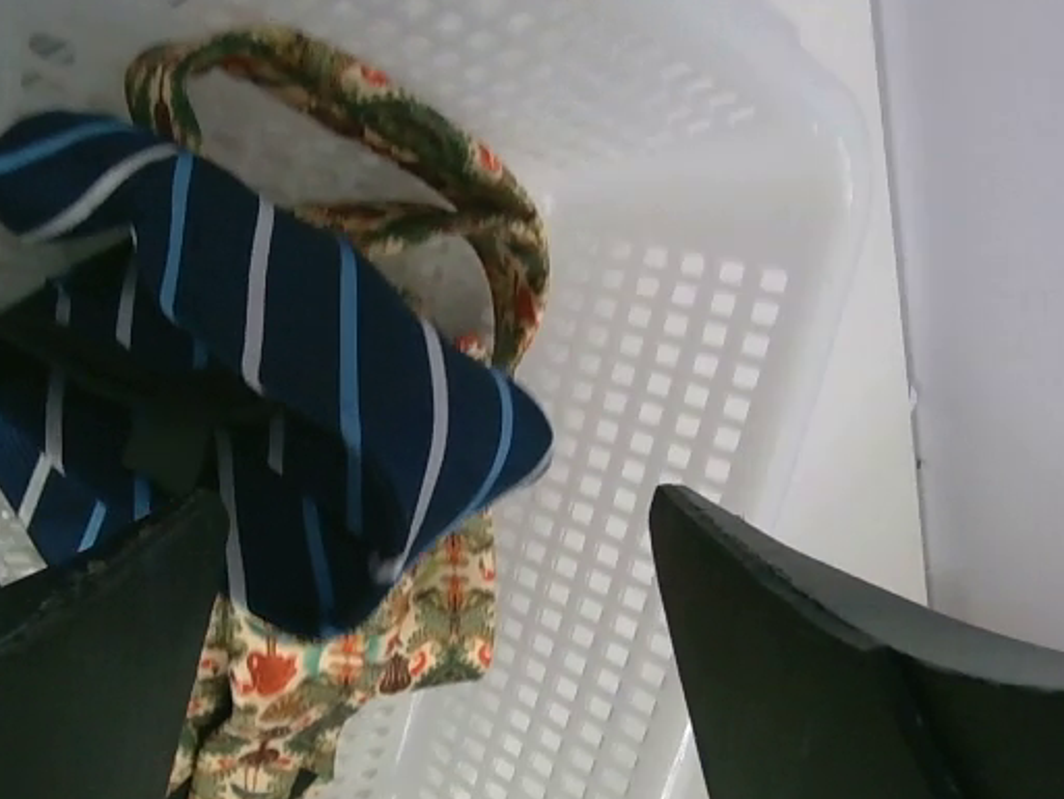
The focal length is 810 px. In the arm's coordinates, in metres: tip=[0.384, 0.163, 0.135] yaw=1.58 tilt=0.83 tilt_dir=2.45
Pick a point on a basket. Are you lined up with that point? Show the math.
Basket: at (687, 152)
Going straight down, the gripper lands at: (381, 464)
Gap right in the picture ≈ 0.141 m
Gap up in the picture ≈ 0.059 m
Picture right, in the arm's axes = (cos(yaw), sin(yaw)) = (cos(1.58), sin(1.58)) = (-0.009, 1.000)
Picture up, in the arm's axes = (-sin(yaw), cos(yaw)) = (-1.000, -0.009)
Move = gap right × picture right + gap up × picture up = 0.141 × (-0.009, 1.000) + 0.059 × (-1.000, -0.009) = (-0.060, 0.140) m
New position = tip + move = (0.384, 0.163) + (-0.060, 0.140) = (0.324, 0.303) m
Distance to move = √((-0.060)² + 0.140²) = 0.152 m
Lined up (within 0.02 m)? 0.152 ≥ 0.02, so no
